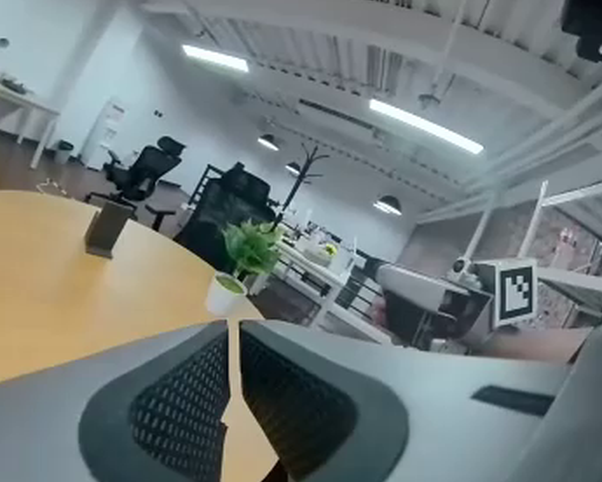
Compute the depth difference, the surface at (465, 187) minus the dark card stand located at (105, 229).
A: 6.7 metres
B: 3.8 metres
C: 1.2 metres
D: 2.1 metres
B
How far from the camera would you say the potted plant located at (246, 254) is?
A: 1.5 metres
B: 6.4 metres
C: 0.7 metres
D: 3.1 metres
C
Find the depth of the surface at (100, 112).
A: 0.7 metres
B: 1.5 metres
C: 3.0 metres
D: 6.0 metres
C
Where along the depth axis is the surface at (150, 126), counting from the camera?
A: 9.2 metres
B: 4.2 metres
B
